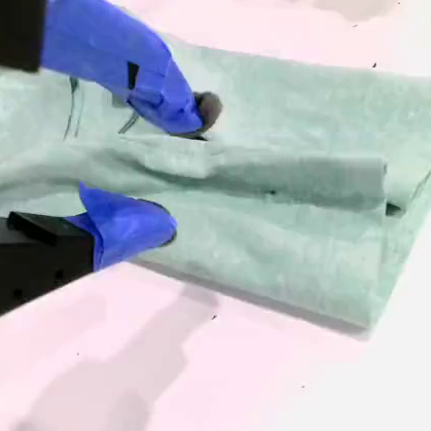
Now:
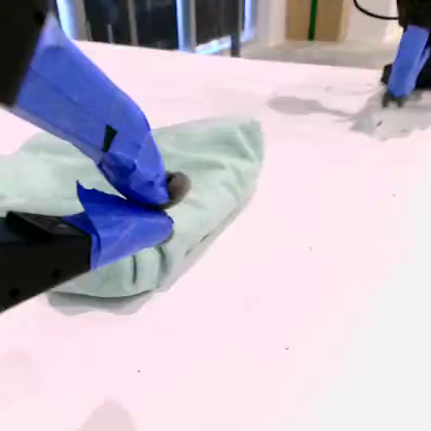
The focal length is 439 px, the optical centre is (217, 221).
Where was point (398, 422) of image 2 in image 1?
[300, 399]
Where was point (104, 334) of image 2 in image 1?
[51, 318]
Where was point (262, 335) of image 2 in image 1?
[194, 311]
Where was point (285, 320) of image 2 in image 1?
[218, 292]
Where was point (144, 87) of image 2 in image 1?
out of view
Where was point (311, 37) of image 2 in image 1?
out of view
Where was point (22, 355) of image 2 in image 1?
out of view
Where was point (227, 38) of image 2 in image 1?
out of view
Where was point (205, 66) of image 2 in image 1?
out of view
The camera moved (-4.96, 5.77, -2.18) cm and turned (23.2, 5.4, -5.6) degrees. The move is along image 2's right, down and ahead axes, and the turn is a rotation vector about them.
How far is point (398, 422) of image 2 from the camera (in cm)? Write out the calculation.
Match in image 1: (300, 399)
Lens distortion: too large to triangulate
Depth by eye ≈ 13.9 cm
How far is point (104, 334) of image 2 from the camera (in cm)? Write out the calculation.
Match in image 1: (51, 318)
Lens distortion: too large to triangulate
Depth by eye ≈ 17.0 cm
